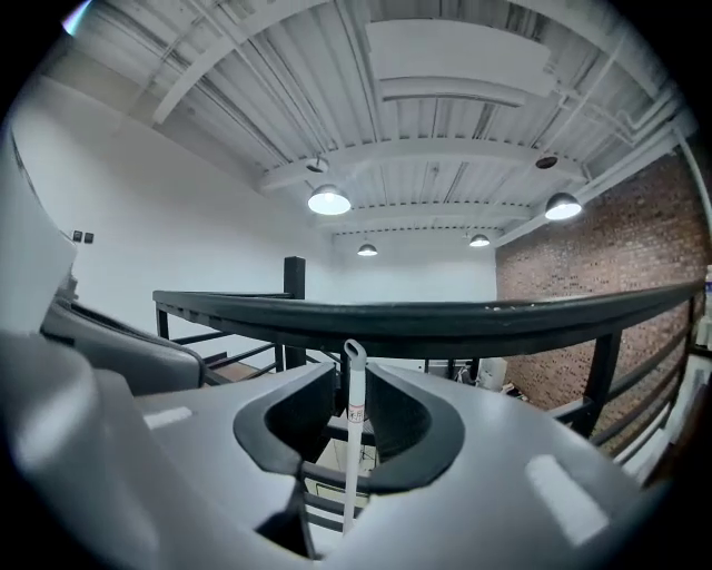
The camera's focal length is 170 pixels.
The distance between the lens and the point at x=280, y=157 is 2.10 m.
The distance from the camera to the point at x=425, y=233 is 5.03 m.
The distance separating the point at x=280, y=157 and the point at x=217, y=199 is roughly 1.13 m.
